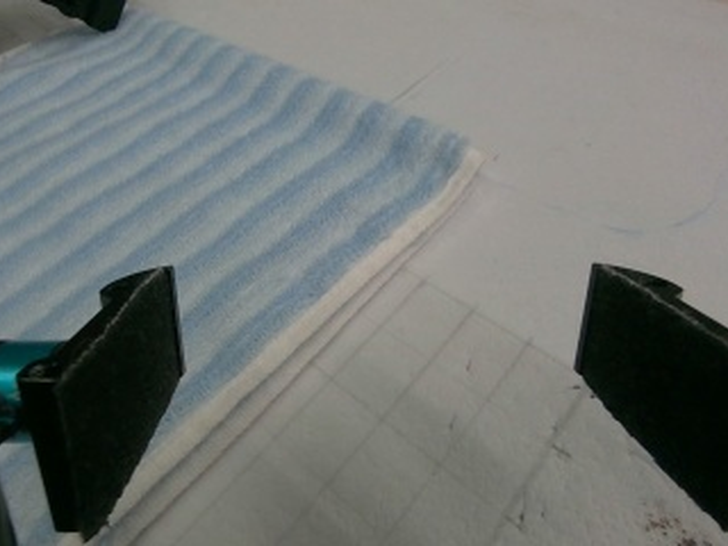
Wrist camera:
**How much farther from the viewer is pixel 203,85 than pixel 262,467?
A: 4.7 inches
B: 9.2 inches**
A

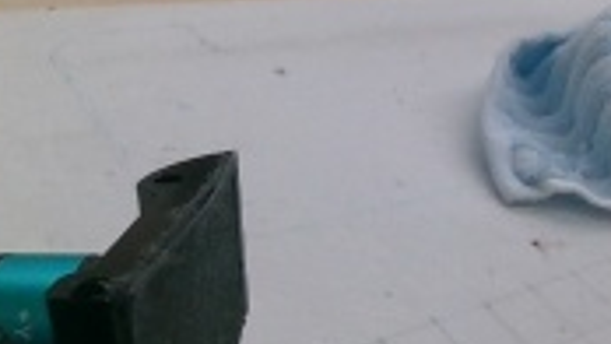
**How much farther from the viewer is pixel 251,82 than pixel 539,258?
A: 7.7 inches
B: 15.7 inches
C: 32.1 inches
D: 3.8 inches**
D

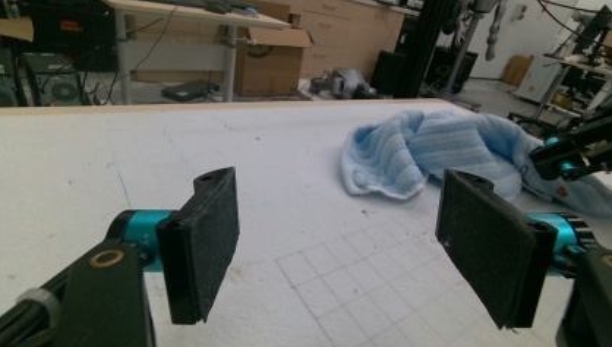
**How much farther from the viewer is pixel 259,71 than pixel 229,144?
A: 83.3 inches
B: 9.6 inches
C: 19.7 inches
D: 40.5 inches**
A

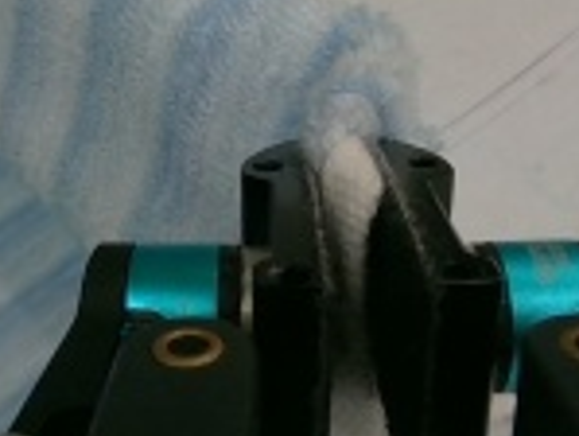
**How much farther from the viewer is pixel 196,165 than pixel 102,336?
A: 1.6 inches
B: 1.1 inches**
A

